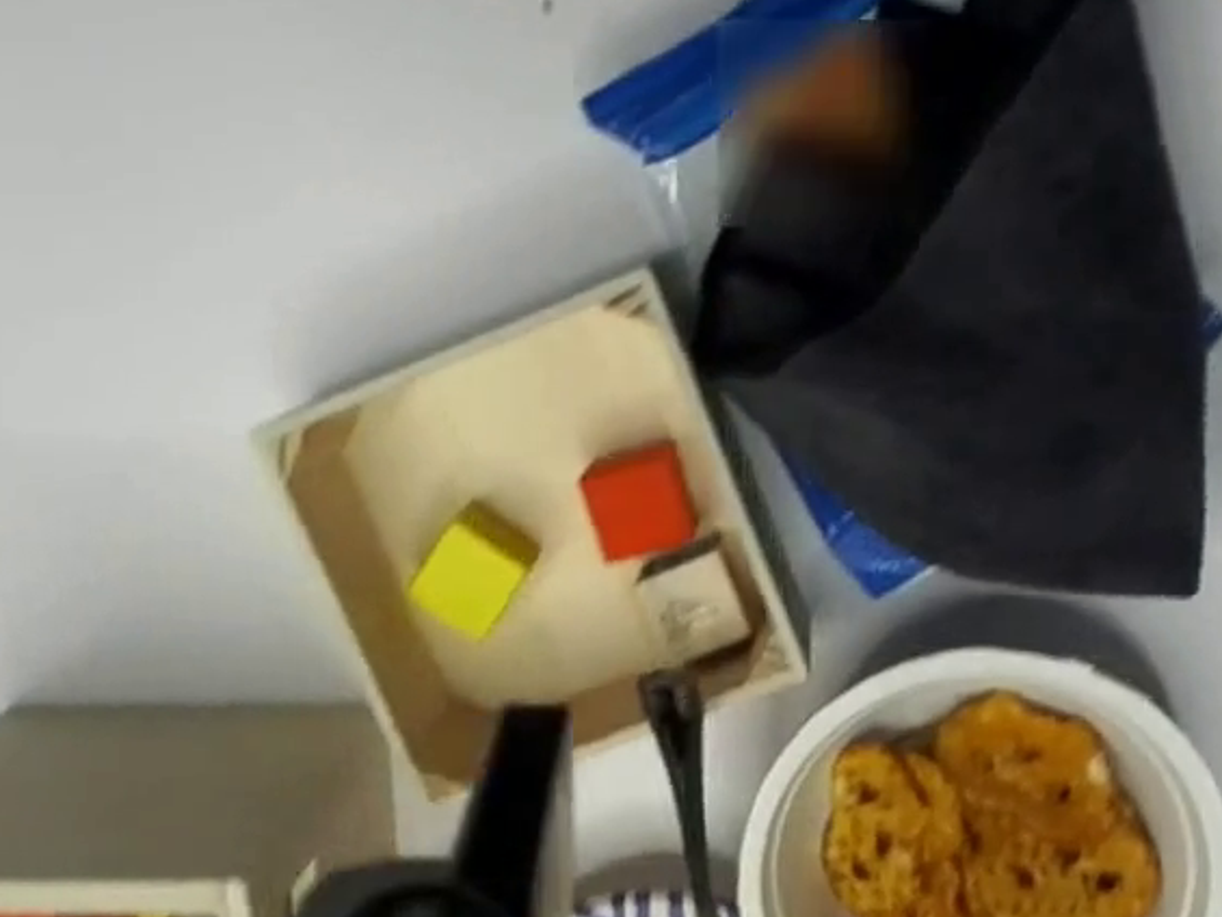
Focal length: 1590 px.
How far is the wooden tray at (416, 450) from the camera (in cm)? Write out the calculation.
Real span: about 14.0 cm
Edge pixels: (453, 346), (619, 734)
Span in pixels = sqrt((619 - 453)^2 + (734 - 346)^2) = 422 px
Distance = focal length * real span / span in pixels = 1590 * 14.0 / 422 = 52.7 cm
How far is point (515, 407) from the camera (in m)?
0.529
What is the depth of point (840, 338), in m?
0.434
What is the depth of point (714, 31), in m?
0.485
